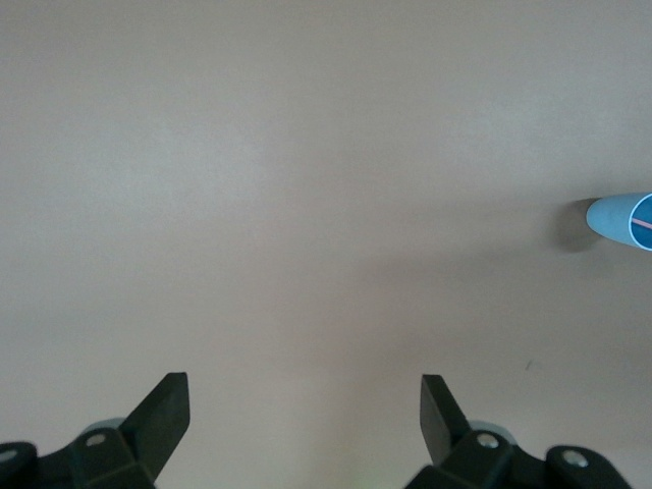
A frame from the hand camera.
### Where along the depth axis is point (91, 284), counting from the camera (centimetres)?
Depth: 61.5 centimetres.

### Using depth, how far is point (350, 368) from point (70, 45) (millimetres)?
I'd say 637 millimetres.

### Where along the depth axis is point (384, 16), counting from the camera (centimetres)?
55.8 centimetres or so.

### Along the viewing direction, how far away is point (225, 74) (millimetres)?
Approximately 568 millimetres.

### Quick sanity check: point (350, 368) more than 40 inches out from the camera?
no

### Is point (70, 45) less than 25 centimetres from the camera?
no

